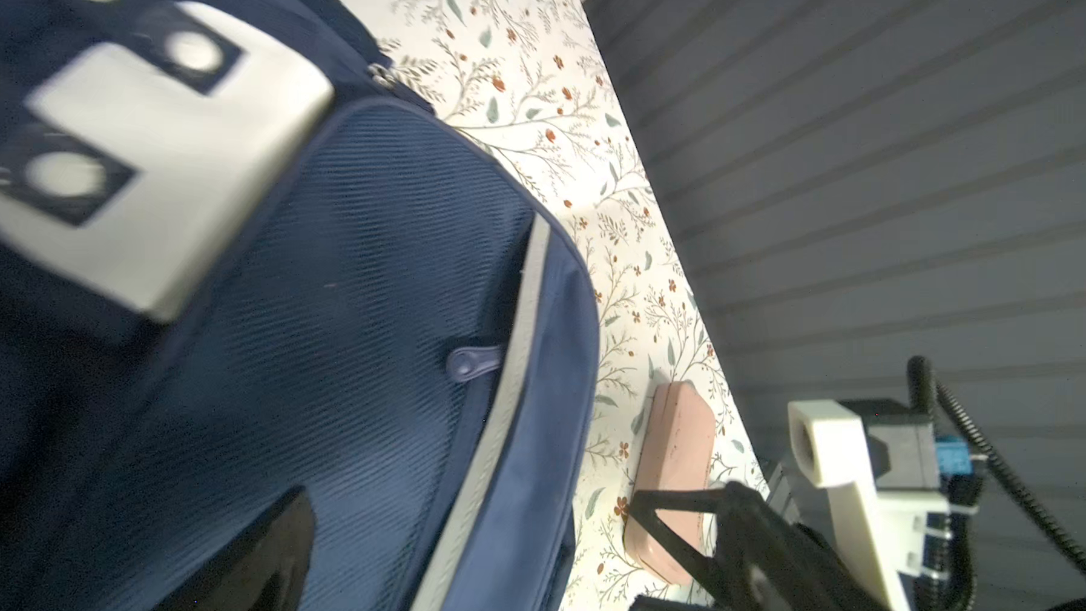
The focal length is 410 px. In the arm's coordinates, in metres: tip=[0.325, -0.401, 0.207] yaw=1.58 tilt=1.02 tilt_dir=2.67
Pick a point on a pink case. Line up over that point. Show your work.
Pink case: at (677, 451)
Spot straight below the gripper: (394, 491)
Error right in the image ≈ 0.314 m
Error up in the image ≈ 0.012 m
Image right, in the arm's axes = (cos(yaw), sin(yaw)) = (cos(1.58), sin(1.58)) = (-0.009, 1.000)
Image up, in the arm's axes = (-sin(yaw), cos(yaw)) = (-1.000, -0.009)
Move = error right × image right + error up × image up = 0.314 × (-0.009, 1.000) + 0.012 × (-1.000, -0.009) = (-0.015, 0.314) m
New position = tip + move = (0.325, -0.401) + (-0.015, 0.314) = (0.310, -0.087) m
Length of the move = √((-0.015)² + 0.314²) = 0.314 m
Lined up before moving (within 0.02 m)? 0.314 ≥ 0.02, so no
